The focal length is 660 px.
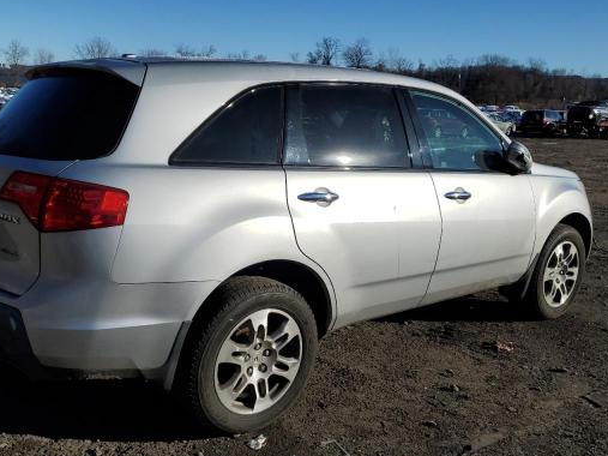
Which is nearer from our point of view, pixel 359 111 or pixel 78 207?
pixel 78 207

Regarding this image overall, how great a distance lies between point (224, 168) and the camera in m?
3.08

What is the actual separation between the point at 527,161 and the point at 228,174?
2.38 m

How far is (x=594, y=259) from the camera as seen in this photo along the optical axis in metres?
7.20

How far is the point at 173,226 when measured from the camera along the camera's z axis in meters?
2.82

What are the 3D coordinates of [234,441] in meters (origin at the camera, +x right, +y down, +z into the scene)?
(-0.34, 1.03, 3.18)

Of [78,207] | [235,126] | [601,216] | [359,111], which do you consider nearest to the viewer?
[78,207]

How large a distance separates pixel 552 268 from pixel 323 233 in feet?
7.99

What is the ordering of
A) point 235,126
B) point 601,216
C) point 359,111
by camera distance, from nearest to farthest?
point 235,126
point 359,111
point 601,216

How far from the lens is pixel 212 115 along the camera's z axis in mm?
3126

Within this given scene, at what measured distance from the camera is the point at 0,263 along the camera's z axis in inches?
116

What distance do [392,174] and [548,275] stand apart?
1.91m

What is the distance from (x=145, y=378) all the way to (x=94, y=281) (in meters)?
0.52

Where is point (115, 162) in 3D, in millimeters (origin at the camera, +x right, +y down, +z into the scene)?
(-805, -279, 2808)

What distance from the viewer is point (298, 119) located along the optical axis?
11.4 feet

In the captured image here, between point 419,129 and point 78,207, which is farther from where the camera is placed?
point 419,129

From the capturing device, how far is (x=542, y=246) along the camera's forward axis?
4.82 metres

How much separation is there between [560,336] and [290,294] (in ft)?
8.30

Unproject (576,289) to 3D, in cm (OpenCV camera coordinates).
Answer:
(217, 49, 532)

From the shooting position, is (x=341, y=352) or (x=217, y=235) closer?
(x=217, y=235)

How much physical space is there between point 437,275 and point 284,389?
128 centimetres

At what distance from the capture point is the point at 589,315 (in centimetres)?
531

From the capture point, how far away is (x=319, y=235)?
3321 mm
